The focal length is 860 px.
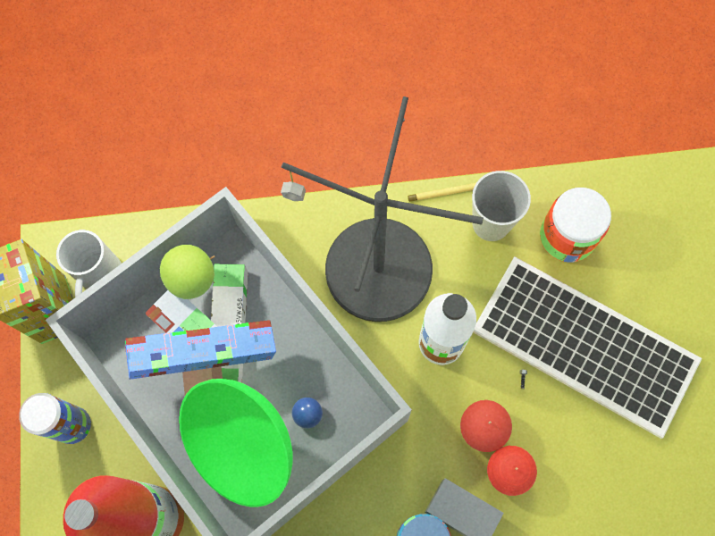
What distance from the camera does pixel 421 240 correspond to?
1281mm

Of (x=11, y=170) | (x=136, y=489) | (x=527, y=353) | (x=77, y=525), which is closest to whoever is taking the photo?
(x=77, y=525)

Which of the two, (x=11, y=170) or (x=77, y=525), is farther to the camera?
(x=11, y=170)

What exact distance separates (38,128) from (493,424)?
1.704 meters

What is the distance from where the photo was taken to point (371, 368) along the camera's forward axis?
1.119m

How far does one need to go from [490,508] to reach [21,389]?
68.2 centimetres

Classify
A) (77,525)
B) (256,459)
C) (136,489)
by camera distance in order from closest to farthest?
(77,525) < (136,489) < (256,459)

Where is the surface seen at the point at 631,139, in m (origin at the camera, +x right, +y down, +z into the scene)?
(0.738, -0.346, 2.316)

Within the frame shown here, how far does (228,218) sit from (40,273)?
0.272m

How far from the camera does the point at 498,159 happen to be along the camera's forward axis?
2.304 m

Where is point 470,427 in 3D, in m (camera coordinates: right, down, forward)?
(0.152, 0.215, 1.157)

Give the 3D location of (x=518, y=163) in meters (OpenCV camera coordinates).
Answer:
(0.432, -0.279, 2.300)

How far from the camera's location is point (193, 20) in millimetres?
2443

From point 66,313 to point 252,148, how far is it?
1.242 metres

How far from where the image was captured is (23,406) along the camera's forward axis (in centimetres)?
109.7

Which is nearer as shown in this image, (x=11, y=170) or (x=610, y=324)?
(x=610, y=324)

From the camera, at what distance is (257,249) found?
1287 millimetres

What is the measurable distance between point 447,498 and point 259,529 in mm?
251

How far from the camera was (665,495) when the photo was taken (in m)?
1.183

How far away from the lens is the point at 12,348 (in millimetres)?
2172

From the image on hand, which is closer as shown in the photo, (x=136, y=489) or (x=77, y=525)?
(x=77, y=525)

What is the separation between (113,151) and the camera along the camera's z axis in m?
2.328

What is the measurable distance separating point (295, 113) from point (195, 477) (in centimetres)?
136.0
